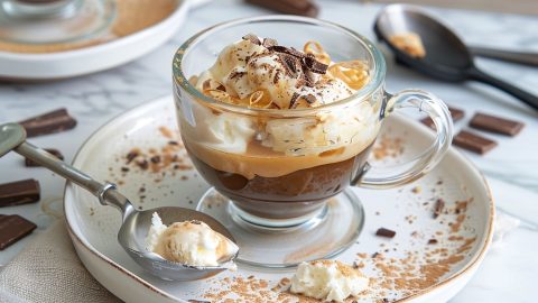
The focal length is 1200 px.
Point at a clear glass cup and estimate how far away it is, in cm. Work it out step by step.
Position in the image: (294, 144)
Endpoints: (179, 121), (430, 168)
Size in the image = √((430 − 179)² + (168 − 121)²) = 255 px
Actual size ≈ 10.2 cm
Distance = focal length × actual size / size in the image = 1200 × 10.2 / 255 = 48.0 cm
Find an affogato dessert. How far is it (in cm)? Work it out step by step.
Position in the image: (279, 126)
Endpoints: (181, 126), (378, 126)
Size in the image = 378 − 181 = 197 px
Actual size ≈ 7.7 cm
Distance = focal length × actual size / size in the image = 1200 × 7.7 / 197 = 46.9 cm
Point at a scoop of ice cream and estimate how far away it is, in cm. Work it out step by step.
Position in the image: (278, 91)
Endpoints: (193, 82), (374, 116)
Size in the image = √((374 − 193)² + (116 − 82)²) = 184 px
Actual size ≈ 7.2 cm
Distance = focal length × actual size / size in the image = 1200 × 7.2 / 184 = 47.0 cm
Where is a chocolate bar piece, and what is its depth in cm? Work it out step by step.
Position in the image: (48, 124)
Endpoints: (24, 127), (74, 119)
Size in the image = √((74 − 24)² + (127 − 119)²) = 51 px
Actual size ≈ 2.5 cm
Distance = focal length × actual size / size in the image = 1200 × 2.5 / 51 = 58.8 cm
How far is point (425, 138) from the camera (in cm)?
56.6
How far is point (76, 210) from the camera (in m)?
0.50
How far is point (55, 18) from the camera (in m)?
0.68
